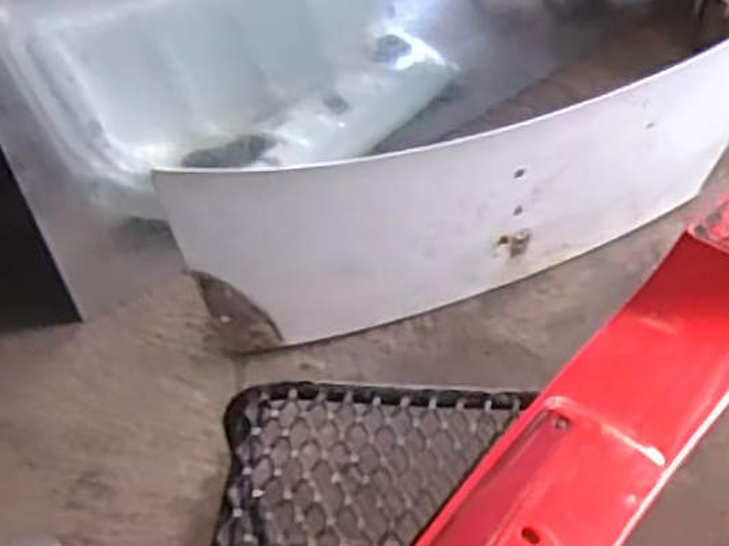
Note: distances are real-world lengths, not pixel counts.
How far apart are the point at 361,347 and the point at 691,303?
85.8 cm

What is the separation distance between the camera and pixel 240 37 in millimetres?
2269

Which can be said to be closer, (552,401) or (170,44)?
(552,401)

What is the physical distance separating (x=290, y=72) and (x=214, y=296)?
39.57 inches

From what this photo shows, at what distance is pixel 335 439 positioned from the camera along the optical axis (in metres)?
1.005

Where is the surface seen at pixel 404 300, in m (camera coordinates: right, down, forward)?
(0.084, 0.058, 1.794)

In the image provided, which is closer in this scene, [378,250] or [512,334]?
[378,250]

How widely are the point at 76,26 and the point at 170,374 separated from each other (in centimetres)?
71.3

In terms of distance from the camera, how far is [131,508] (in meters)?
1.636

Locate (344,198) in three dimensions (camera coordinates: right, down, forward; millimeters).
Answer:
(-34, -131, 1552)

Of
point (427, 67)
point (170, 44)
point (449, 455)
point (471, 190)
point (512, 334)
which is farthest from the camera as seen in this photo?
point (427, 67)

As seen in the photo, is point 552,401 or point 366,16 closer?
point 552,401

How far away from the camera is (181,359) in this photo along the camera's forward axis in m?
1.831

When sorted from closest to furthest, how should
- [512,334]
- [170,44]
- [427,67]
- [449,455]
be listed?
[449,455] → [512,334] → [170,44] → [427,67]

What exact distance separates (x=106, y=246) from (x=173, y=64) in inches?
21.77

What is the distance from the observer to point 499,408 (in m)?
1.032

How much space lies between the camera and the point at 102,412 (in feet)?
5.881

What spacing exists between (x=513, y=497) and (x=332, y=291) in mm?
838

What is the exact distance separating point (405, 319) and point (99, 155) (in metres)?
0.876

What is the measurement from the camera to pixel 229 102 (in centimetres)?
234.7

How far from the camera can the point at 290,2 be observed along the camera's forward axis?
2279mm

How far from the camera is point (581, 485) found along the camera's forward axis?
91.5 centimetres

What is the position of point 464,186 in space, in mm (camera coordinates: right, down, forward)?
(187, -161, 1615)
